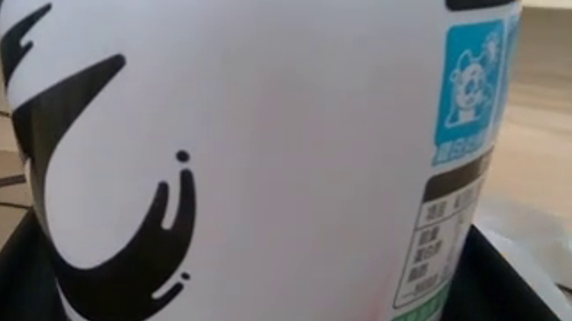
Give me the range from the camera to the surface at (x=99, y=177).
6.4 cm.
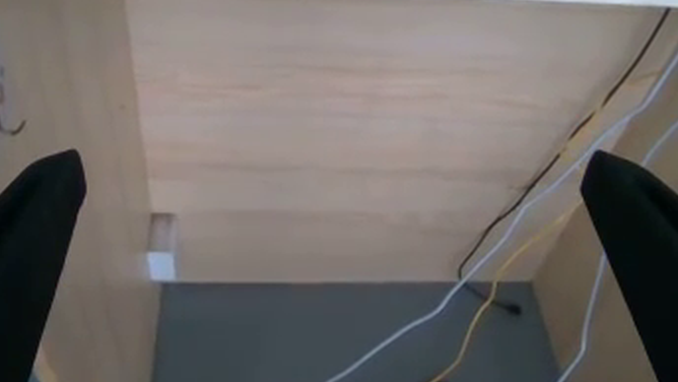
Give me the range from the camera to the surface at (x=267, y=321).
118.5 cm.
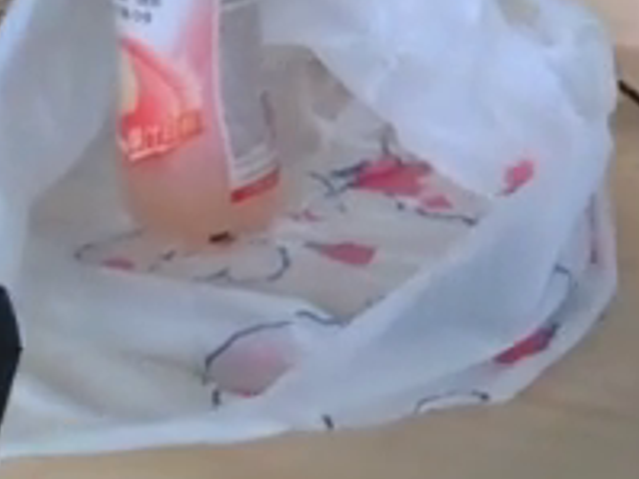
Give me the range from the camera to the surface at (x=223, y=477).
32.0 cm.
